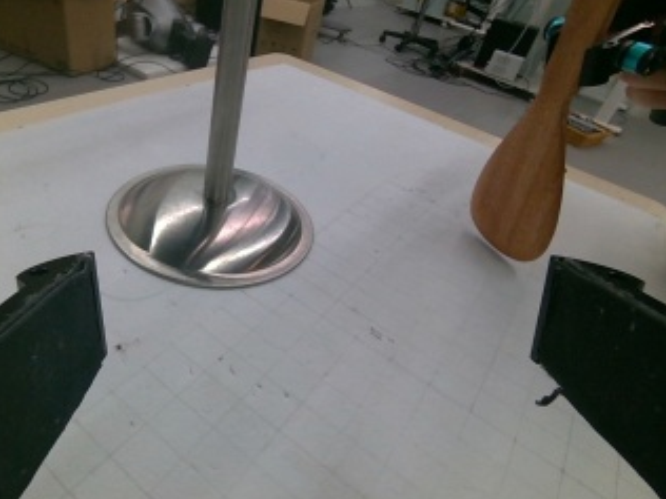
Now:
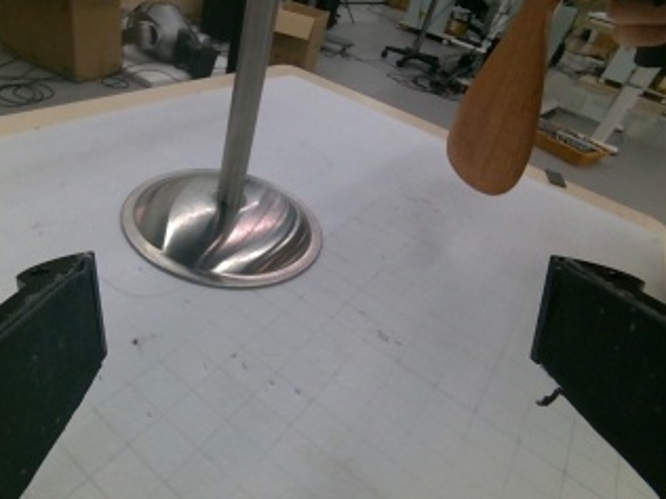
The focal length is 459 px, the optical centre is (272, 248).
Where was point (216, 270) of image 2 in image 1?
[203, 270]
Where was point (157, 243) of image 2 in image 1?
[142, 243]
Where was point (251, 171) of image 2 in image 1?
[239, 165]
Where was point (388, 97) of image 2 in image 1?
[387, 83]
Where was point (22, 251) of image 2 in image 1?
[3, 256]
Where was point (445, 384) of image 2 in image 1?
[440, 382]
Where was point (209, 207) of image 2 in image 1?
[196, 204]
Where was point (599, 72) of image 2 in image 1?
hidden
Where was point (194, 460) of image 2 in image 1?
[179, 470]
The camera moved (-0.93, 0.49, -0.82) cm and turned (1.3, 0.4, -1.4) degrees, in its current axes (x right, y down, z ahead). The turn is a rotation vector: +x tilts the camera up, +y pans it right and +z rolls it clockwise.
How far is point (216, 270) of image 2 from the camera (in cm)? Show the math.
Same point in image 1: (203, 270)
Lens distortion: small
Corrected for the turn = (203, 270) rotated by (-1.3, -0.4, 1.4) degrees = (199, 279)
Shift in x = 199 - 216 = -17 px
Pixels from centre = 199 - 272 = -73 px
Depth = (focal length * move right - pixels from centre * move ahead) / shift = (459 * (-0.93) - (-73) * (-0.82)) / (-17) = (-426.87 - 59.86) / (-17) = -486.73 / (-17) = 28.6 cm
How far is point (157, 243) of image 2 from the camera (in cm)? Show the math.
Same point in image 1: (142, 243)
Lens distortion: small
Corrected for the turn = (142, 243) rotated by (-1.3, -0.4, 1.4) degrees = (139, 250)
Shift in x = 139 - 157 = -18 px
Pixels from centre = 139 - 272 = -133 px
Depth = (focal length * move right - pixels from centre * move ahead) / shift = (459 * (-0.93) - (-133) * (-0.82)) / (-18) = (-426.87 - 109.06) / (-18) = -535.93 / (-18) = 29.8 cm
